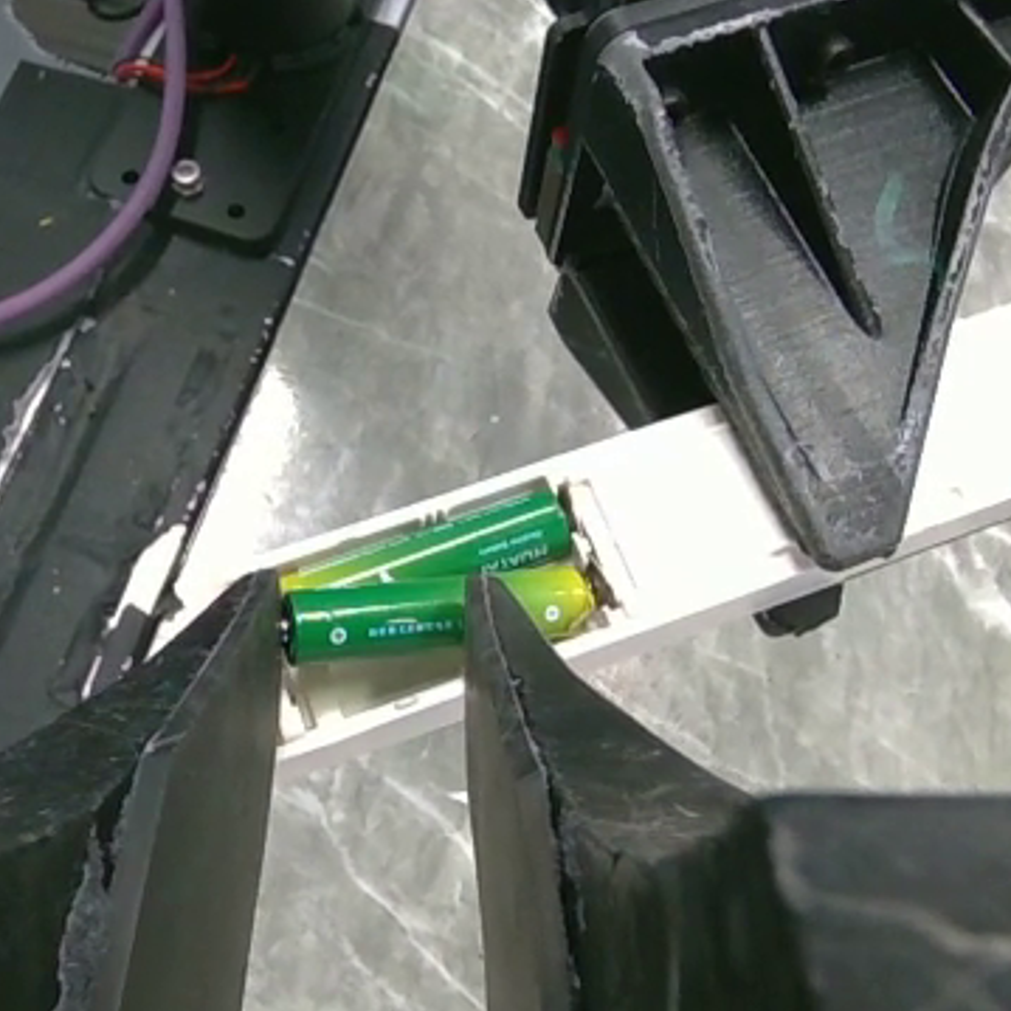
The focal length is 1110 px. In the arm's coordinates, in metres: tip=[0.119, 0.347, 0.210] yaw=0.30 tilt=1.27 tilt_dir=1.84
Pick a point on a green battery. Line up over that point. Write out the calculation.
Green battery: pixel (367, 618)
Spot straight below the gripper: (369, 607)
Gap right in the picture ≈ -0.001 m
Gap up in the picture ≈ -0.002 m
Picture right, in the arm's axes = (cos(yaw), sin(yaw)) = (cos(0.30), sin(0.30)) = (0.955, 0.296)
Picture up, in the arm's axes = (-sin(yaw), cos(yaw)) = (-0.296, 0.955)
Move = gap right × picture right + gap up × picture up = -0.001 × (0.955, 0.296) + (-0.002) × (-0.296, 0.955) = (0.000, -0.002) m
Goal = tip + move = (0.119, 0.347) + (0.000, -0.002) = (0.119, 0.345) m
Distance to move = √(0.000² + (-0.002)²) = 0.002 m
Already lined up (within 0.02 m)? 0.002 < 0.02, so yes
